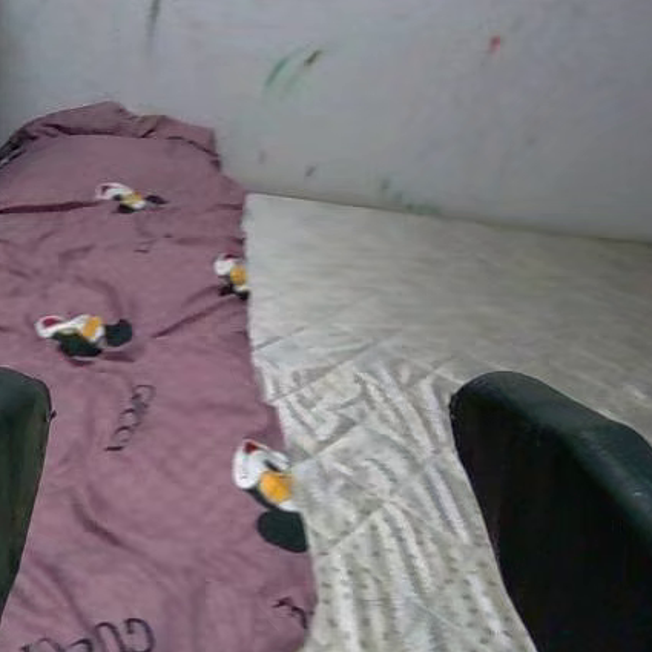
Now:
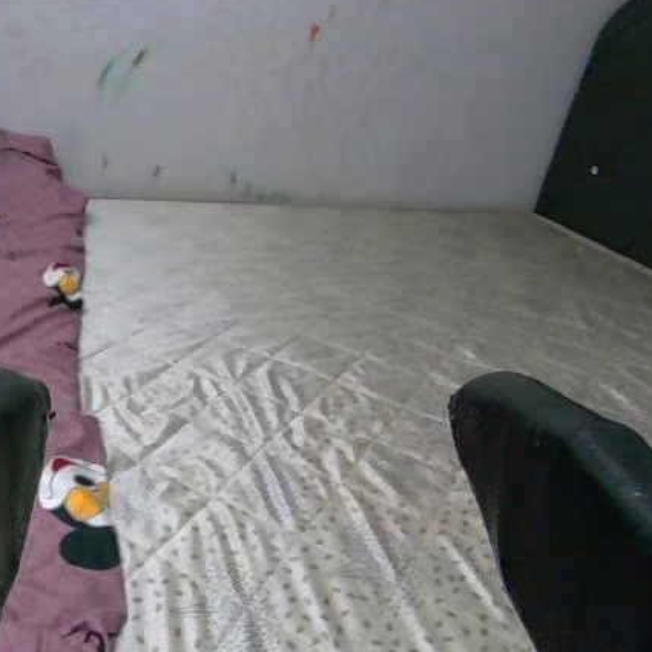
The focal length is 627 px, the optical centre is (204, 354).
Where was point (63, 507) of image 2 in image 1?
[256, 488]
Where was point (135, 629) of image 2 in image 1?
[327, 612]
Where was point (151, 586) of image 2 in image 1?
[337, 575]
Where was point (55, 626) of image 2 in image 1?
[264, 596]
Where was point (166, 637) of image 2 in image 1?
[356, 624]
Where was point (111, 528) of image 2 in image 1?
[298, 514]
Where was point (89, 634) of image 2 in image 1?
[293, 609]
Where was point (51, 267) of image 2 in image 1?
[222, 257]
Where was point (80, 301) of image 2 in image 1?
[247, 293]
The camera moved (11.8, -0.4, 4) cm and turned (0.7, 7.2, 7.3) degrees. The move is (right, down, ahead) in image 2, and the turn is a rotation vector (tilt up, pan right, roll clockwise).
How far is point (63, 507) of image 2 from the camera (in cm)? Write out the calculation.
Same point in image 1: (256, 488)
Lens distortion: small
With the camera's turn undone = (256, 488) rotated by (-0.7, -7.2, -7.3) degrees = (194, 493)
Shift in x = 194 - 63 = 131 px
Pixels from centre = 194 - 204 = -10 px
Depth = (focal length * move right - pixels from centre * move ahead) / shift = (627 * 11.8 - (-10) * 4) / 131 = (7398.6 - (-40)) / 131 = 7438.6 / 131 = 56.8 cm
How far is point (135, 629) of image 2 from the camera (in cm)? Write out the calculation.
Same point in image 1: (327, 612)
Lens distortion: small
With the camera's turn undone = (327, 612) rotated by (-0.7, -7.2, -7.3) degrees = (279, 603)
Shift in x = 279 - 135 = 144 px
Pixels from centre = 279 - 204 = 75 px
Depth = (focal length * move right - pixels from centre * move ahead) / shift = (627 * 11.8 - 75 * 4) / 144 = (7398.6 - 300) / 144 = 7098.6 / 144 = 49.3 cm
